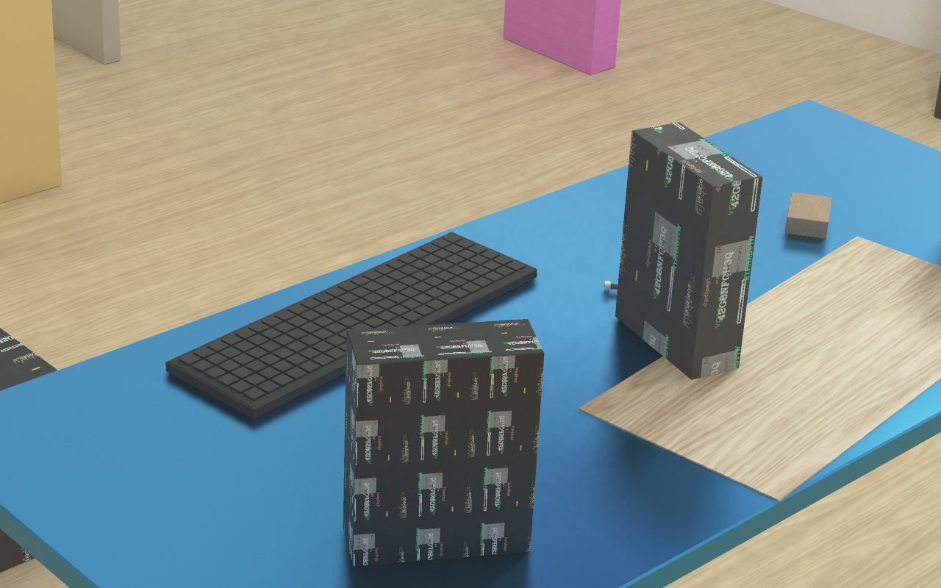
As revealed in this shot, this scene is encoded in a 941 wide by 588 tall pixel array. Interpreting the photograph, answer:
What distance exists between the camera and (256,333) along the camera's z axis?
2055 mm

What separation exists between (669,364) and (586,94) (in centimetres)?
293.8

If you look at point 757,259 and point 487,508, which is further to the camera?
point 757,259

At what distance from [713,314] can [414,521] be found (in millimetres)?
452

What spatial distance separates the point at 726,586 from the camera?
10.287ft

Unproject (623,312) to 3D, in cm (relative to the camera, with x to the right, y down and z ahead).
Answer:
(16.5, 2.0, 213.2)

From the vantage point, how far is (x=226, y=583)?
1696 millimetres

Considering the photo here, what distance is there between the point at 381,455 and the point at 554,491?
0.765 ft

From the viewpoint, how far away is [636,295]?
2100mm

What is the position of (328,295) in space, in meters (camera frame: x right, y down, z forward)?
(-0.153, 0.002, 2.130)

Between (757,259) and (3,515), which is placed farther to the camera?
(757,259)

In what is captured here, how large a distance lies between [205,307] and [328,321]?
6.009ft

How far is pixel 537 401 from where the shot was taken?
1.68 m

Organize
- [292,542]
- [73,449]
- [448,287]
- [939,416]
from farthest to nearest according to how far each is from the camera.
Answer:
[448,287] → [939,416] → [73,449] → [292,542]

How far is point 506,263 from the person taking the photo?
221.9cm

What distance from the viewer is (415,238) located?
4184 millimetres

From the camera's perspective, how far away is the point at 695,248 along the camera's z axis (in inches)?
77.94

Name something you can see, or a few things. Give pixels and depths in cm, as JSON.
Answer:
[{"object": "box", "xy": [687, 248], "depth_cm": 199.3}]
